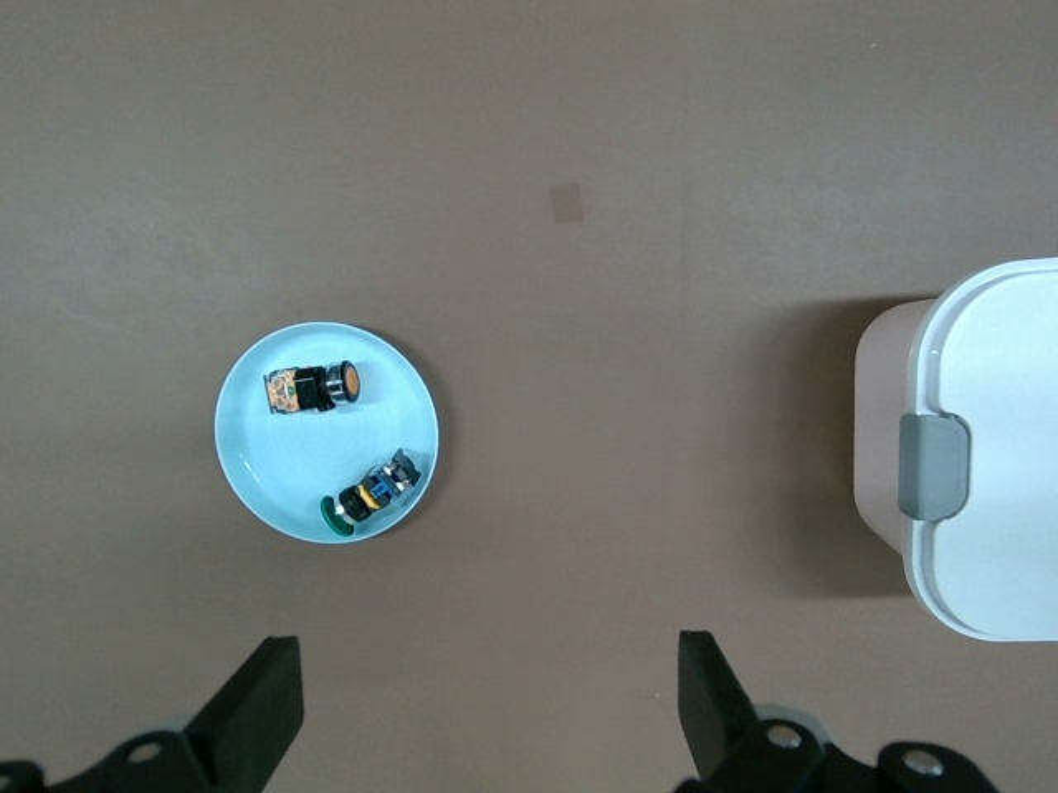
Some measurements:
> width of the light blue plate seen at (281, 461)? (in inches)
7.3
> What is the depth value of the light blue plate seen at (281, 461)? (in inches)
21.5
